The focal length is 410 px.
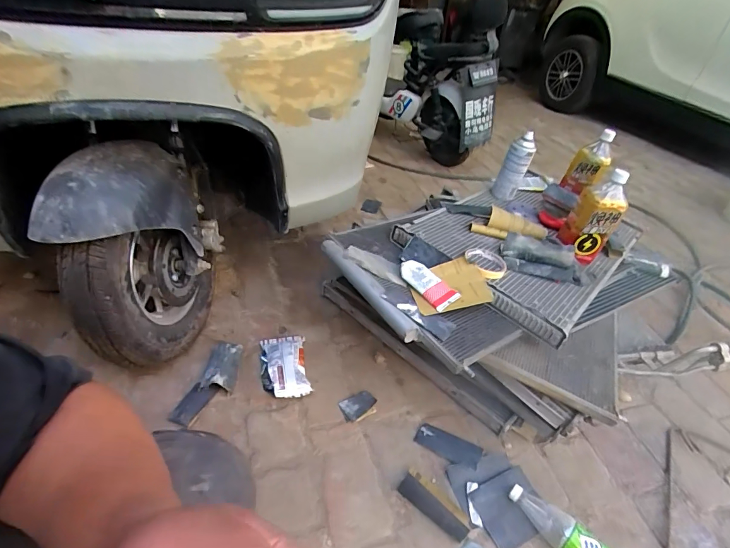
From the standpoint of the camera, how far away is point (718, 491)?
82.1 cm

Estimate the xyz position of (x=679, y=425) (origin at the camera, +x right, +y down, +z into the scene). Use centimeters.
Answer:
(72.2, 34.8, 93.0)

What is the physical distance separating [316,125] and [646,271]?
0.897 meters

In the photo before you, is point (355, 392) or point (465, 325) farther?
point (355, 392)

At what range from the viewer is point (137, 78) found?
1.989 ft

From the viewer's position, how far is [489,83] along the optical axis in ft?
5.477

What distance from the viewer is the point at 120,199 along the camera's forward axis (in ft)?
2.215

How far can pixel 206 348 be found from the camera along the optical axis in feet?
3.193

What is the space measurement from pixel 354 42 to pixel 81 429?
2.323 feet

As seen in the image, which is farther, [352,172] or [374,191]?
[374,191]

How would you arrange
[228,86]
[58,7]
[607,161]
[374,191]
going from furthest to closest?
1. [374,191]
2. [607,161]
3. [228,86]
4. [58,7]

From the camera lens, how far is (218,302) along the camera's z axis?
112.8cm

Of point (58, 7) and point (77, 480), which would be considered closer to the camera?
point (77, 480)

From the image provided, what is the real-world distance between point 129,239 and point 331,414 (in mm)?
531

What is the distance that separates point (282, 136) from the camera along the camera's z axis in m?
0.752

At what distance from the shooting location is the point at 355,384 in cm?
95.1

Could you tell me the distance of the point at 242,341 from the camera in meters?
1.017

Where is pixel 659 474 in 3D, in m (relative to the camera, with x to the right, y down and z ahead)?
(0.612, 0.416, 0.841)

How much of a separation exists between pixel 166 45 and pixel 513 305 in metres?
0.702

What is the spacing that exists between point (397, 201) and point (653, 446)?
113.0 cm

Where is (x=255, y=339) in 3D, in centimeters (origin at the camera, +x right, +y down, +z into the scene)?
(-27.5, 16.6, 101.7)

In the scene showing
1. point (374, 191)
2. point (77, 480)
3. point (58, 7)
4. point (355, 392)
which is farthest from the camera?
point (374, 191)

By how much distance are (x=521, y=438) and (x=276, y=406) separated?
0.537m
